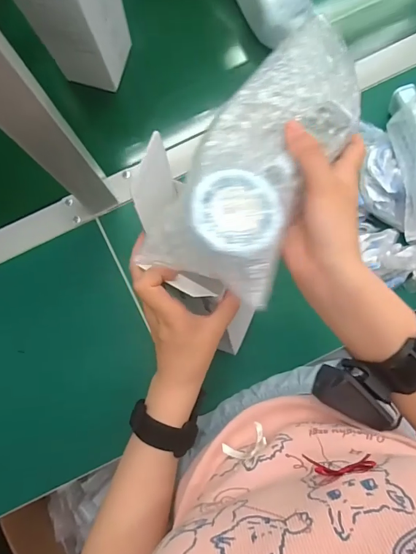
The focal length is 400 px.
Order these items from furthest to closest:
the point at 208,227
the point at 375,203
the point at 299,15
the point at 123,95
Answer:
1. the point at 123,95
2. the point at 299,15
3. the point at 375,203
4. the point at 208,227

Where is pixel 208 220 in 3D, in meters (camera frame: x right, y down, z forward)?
(0.000, -0.035, 0.249)

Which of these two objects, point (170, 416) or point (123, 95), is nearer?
point (170, 416)

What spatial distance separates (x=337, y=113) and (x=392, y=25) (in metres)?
0.664

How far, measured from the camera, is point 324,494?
19.9 centimetres

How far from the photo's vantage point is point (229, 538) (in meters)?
0.193

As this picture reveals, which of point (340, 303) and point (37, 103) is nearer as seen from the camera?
point (340, 303)

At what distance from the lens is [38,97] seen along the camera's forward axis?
1.021 ft

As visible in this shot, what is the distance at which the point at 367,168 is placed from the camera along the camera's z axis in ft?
1.620

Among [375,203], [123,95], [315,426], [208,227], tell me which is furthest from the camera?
[123,95]

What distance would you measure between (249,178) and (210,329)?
136mm

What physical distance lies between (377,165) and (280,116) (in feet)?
0.870

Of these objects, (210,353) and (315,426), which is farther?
(210,353)

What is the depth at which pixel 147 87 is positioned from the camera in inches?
40.20

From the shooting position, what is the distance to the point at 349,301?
0.272 metres

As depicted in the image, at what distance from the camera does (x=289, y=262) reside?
0.292 metres

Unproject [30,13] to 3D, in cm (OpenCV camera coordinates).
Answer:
(-19.1, -28.4, 45.9)

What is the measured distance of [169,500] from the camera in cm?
33.3

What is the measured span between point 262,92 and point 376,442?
26.7 cm

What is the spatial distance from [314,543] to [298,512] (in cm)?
1.8

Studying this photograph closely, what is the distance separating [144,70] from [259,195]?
0.865 metres

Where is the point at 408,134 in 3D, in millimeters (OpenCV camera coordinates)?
(242, -171, 482)

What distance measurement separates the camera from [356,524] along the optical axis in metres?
0.179
